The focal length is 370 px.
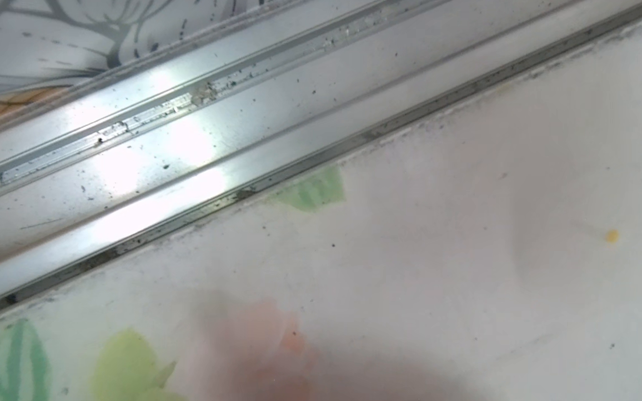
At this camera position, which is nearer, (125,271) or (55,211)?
(125,271)

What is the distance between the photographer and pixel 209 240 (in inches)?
4.59

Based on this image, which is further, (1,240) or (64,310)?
(1,240)

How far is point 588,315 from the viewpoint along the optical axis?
11.7cm

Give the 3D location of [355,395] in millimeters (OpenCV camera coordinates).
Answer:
(12, 60, 120)

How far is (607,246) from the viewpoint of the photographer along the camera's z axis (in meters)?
0.115

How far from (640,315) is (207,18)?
0.185 metres

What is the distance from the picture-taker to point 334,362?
0.119 metres

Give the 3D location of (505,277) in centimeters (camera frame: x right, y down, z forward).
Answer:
(6.2, 2.4, 11.6)

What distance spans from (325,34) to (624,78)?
10.8 cm

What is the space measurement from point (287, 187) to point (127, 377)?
71 mm

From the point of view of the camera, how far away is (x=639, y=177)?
0.370 feet

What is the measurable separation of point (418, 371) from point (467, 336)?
0.065 feet

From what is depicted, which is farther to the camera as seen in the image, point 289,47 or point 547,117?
point 289,47

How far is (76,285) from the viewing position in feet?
0.385

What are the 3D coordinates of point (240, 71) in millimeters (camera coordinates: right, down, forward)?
(-29, -46, 153)

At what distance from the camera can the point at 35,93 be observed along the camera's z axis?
0.150m

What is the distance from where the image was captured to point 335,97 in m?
0.146

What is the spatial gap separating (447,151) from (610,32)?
2.63 inches

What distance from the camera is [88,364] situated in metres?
0.119

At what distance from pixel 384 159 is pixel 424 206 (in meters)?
0.019
